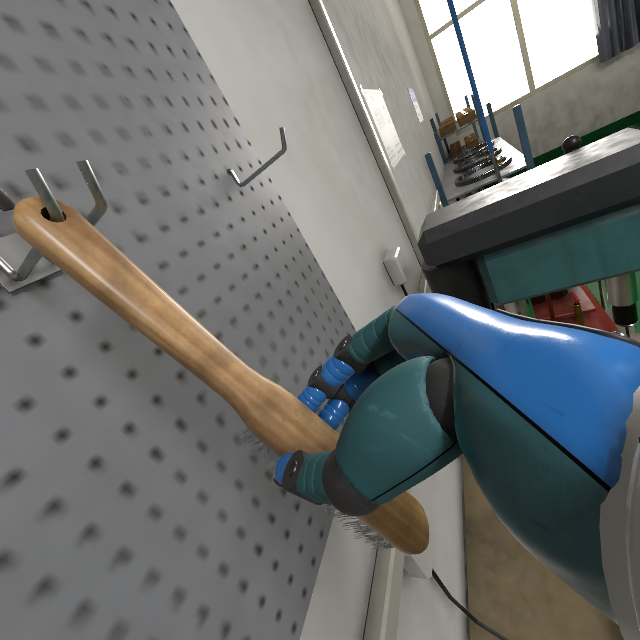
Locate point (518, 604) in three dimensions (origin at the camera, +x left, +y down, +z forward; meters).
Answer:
(-0.402, 0.577, 0.625)

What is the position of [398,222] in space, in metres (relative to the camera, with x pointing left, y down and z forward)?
(-0.272, -0.338, 1.070)

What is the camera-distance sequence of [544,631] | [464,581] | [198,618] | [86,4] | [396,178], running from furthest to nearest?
[396,178], [464,581], [544,631], [86,4], [198,618]

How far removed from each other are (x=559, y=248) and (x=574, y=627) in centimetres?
70.6

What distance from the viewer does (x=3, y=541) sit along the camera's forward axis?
146 millimetres

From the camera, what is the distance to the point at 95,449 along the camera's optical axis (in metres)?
0.185

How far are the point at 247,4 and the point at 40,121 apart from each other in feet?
1.824

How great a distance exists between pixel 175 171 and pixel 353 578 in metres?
0.505

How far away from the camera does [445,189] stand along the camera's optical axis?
260.4cm

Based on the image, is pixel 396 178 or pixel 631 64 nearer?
pixel 396 178

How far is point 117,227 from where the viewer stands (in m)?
0.230

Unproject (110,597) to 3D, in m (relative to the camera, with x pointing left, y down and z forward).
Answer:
(0.118, 0.156, 0.173)

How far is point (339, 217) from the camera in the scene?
648 millimetres

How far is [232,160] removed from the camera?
36.3 centimetres

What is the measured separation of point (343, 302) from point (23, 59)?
1.484ft

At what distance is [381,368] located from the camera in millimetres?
172

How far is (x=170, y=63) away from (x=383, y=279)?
1.908 ft

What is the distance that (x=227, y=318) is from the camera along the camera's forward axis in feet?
0.968

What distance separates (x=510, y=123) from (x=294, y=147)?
6.414 m

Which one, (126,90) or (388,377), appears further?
(126,90)

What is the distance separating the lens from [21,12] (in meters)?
0.214

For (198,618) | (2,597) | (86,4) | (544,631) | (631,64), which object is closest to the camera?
(2,597)
